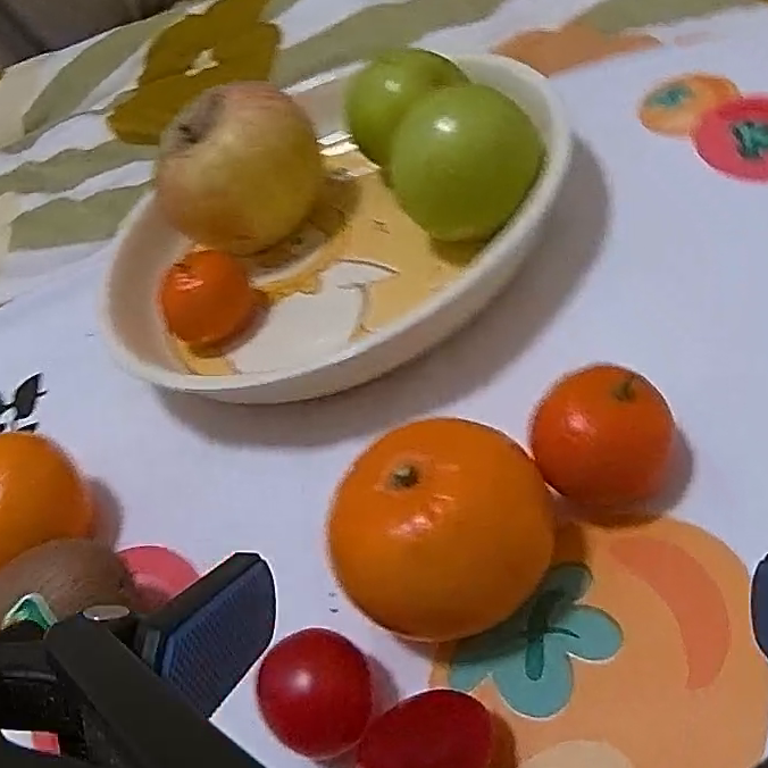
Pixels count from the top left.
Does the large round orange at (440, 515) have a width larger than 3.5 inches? no
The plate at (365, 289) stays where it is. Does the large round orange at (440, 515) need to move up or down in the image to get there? up
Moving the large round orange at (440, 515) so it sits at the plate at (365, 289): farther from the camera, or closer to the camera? farther
